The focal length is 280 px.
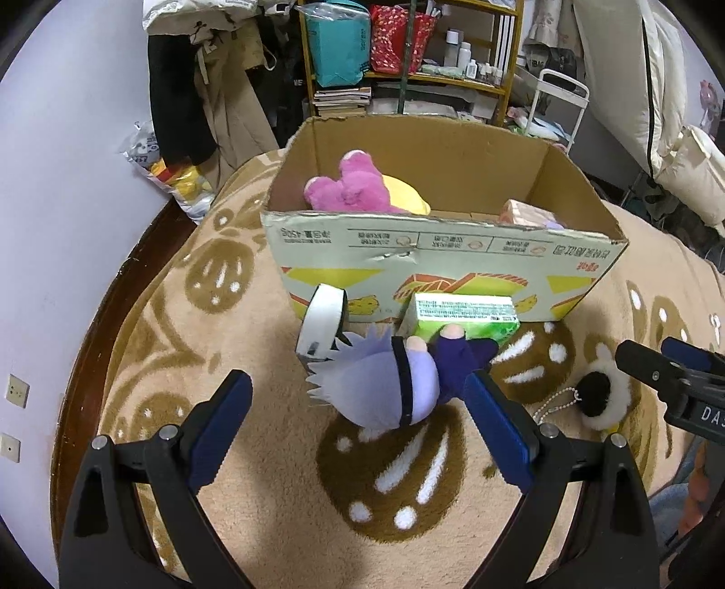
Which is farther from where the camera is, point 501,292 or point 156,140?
point 156,140

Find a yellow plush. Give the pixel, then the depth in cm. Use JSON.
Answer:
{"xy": [403, 194], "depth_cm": 22.3}

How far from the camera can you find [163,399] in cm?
19.9

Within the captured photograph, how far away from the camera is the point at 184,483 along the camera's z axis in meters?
0.046

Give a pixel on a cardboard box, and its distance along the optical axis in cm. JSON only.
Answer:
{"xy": [444, 253], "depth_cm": 14.6}

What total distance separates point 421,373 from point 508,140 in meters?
0.230

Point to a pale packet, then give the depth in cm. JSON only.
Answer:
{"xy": [525, 212], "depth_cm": 21.1}

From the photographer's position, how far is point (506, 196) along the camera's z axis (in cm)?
26.2

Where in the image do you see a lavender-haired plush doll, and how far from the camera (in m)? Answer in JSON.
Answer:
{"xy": [385, 385], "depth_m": 0.135}

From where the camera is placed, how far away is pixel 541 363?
0.201 m

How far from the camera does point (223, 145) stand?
78.4 cm

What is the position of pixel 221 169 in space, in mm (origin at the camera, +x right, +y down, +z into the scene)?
(-490, -450, 842)

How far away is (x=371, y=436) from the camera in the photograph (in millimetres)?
178

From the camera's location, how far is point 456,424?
182 millimetres

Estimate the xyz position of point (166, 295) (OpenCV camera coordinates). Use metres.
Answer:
(-0.214, 0.000, 0.259)

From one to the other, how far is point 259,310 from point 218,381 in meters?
0.074

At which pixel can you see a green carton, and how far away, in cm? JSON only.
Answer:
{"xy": [466, 312], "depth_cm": 16.4}

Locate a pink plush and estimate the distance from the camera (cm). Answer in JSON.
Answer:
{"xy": [349, 190], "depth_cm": 18.0}

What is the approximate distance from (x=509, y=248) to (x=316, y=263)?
0.360 feet

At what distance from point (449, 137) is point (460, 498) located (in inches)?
11.74

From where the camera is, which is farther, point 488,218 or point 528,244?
point 488,218

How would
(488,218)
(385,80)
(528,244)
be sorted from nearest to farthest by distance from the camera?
(528,244) → (488,218) → (385,80)

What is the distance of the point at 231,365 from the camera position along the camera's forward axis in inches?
8.36
